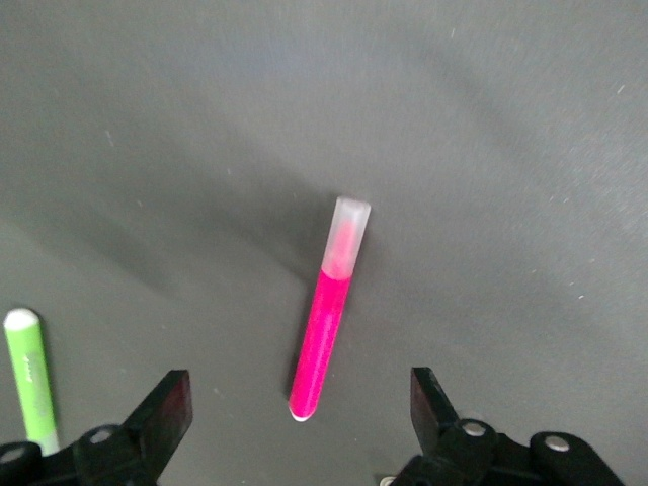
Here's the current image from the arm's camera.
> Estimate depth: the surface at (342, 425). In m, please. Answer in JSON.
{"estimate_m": 0.240}
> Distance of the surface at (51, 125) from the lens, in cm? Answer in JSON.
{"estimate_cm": 18.7}
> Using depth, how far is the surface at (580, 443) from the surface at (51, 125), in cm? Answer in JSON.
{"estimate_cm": 24.2}
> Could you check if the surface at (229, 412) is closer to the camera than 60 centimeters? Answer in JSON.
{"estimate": true}
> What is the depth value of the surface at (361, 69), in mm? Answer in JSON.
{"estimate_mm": 160}
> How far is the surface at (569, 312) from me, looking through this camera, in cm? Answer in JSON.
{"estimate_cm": 19.0}
